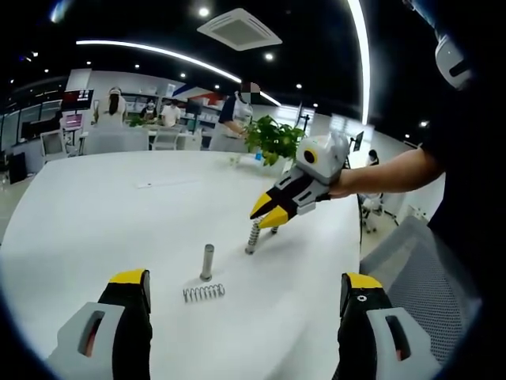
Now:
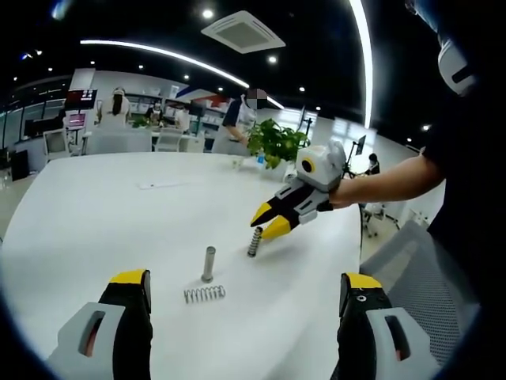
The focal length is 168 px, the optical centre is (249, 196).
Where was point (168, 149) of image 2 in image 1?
[165, 147]
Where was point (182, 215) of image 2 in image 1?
[180, 214]
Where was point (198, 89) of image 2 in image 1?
[194, 87]
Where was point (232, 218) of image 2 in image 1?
[230, 216]
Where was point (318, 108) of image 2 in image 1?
[315, 105]
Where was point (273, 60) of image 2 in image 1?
[270, 57]
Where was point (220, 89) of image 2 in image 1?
[217, 86]
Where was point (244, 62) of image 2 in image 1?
[241, 59]
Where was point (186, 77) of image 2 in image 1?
[183, 75]
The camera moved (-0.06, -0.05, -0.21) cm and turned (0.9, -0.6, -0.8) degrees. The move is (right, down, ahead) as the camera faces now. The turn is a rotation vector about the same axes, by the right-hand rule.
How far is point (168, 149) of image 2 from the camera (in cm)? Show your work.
Match in image 1: (165, 147)
Lens distortion: too large to triangulate
Depth by eye ≈ 266.0 cm
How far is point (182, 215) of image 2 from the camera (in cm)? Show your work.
Match in image 1: (180, 214)
Lens distortion: too large to triangulate
Depth by eye ≈ 35.4 cm
